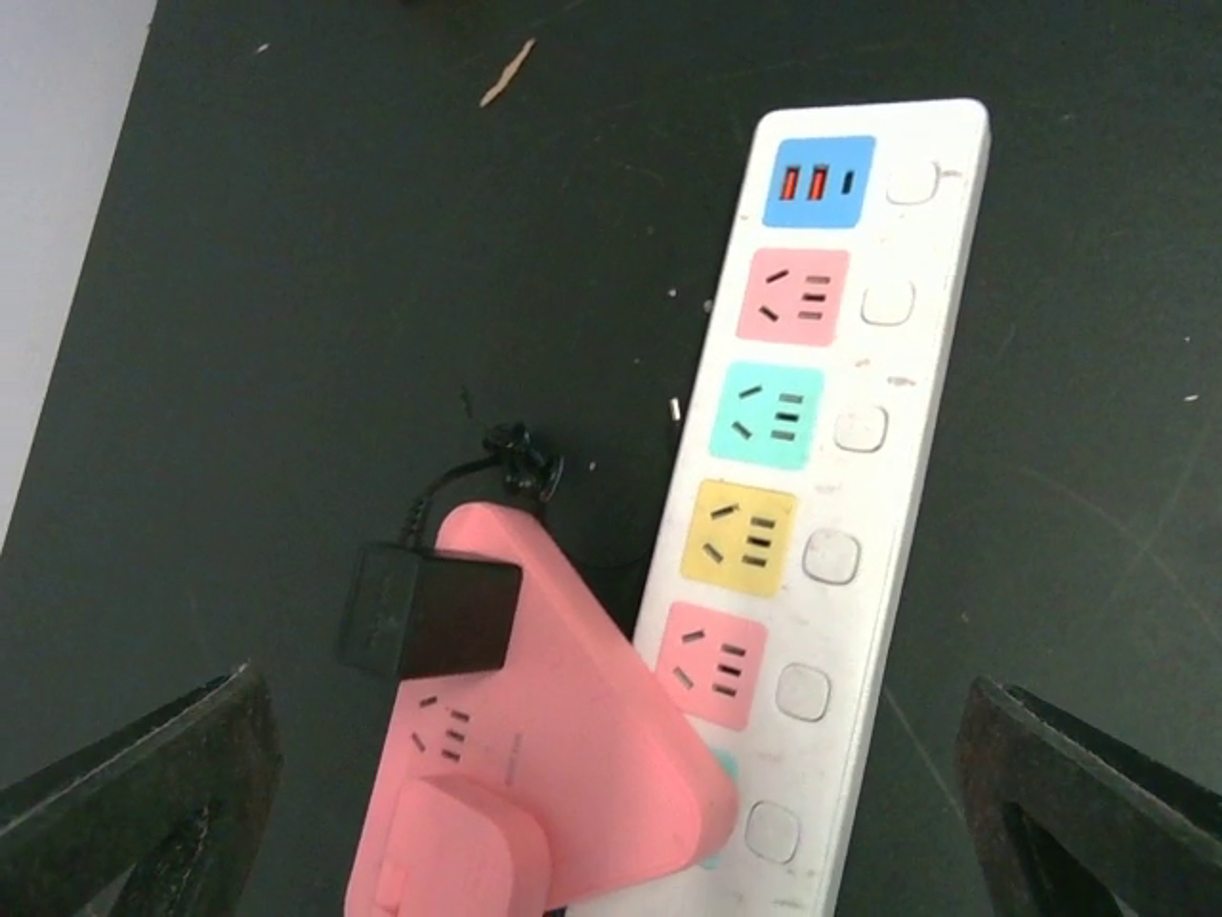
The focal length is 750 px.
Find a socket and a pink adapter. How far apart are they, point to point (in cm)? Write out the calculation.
Socket: pixel (898, 383), depth ≈ 23.2 cm
Pink adapter: pixel (554, 765), depth ≈ 22.3 cm
Difference across the image ≈ 15.6 cm
Depth difference = 23.2 − 22.3 = 0.9 cm
Distance = √(difference across the image² + depth difference²) = √(15.6² + 0.9²) = 15.6 cm
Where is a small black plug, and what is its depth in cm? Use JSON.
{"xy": [430, 612], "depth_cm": 20.5}
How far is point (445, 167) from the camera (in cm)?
38.3
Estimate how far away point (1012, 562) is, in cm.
23.4
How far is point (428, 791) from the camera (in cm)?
21.9
